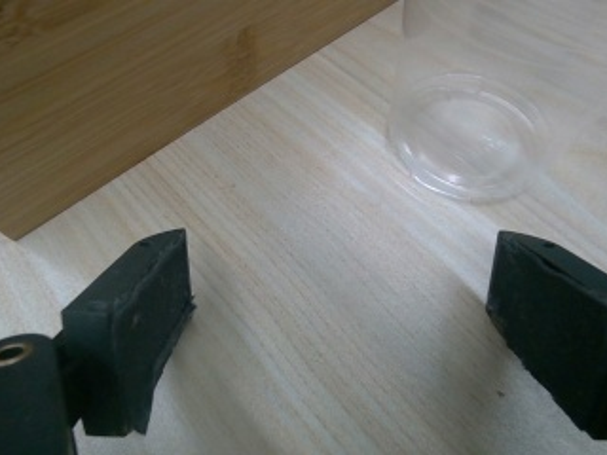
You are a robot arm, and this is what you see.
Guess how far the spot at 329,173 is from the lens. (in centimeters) Looks like 12.5 cm.
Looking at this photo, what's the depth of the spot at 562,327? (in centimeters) It's about 6.8 cm away.
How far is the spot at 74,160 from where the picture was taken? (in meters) About 0.110 m.
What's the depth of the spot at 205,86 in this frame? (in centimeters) It's about 12.6 cm away.
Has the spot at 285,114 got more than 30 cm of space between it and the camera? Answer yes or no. No
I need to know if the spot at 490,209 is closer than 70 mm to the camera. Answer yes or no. No
